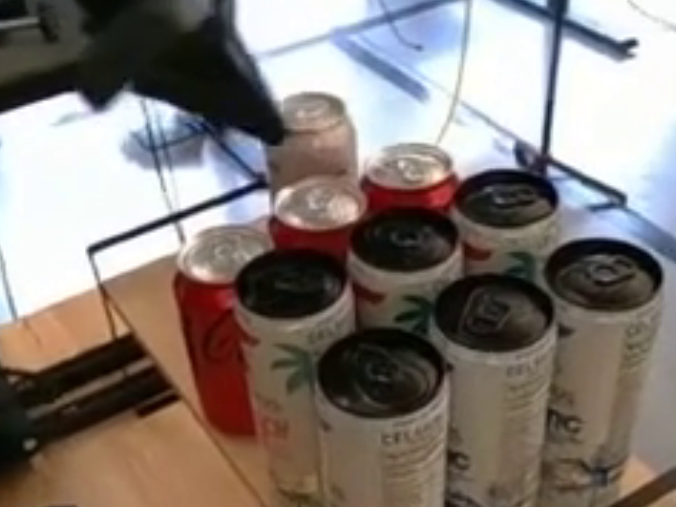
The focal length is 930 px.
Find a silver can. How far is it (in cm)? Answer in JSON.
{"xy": [405, 242], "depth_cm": 46.2}
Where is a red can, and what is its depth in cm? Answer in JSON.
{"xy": [201, 325], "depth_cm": 53.5}
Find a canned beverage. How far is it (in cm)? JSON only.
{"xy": [602, 273], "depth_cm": 43.4}
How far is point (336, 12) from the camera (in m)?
3.527
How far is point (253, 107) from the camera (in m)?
0.445
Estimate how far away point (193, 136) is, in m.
2.937
